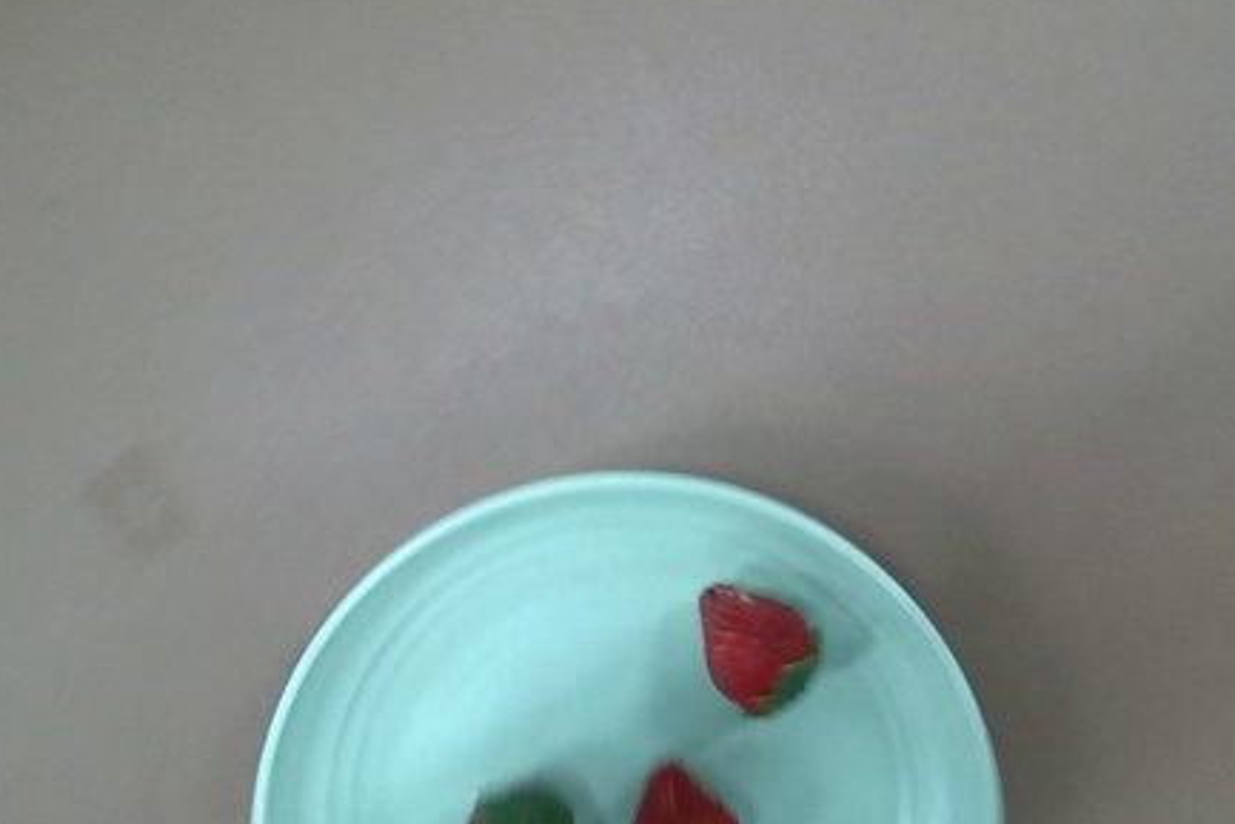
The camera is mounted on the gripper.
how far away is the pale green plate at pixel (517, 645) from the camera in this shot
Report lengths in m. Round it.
It's 0.31 meters away.

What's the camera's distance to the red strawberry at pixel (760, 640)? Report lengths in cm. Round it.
29 centimeters.

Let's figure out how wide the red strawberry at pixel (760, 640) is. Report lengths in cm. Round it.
About 3 centimeters, judging by the image.

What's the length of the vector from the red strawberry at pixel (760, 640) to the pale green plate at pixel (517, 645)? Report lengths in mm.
~70 millimeters

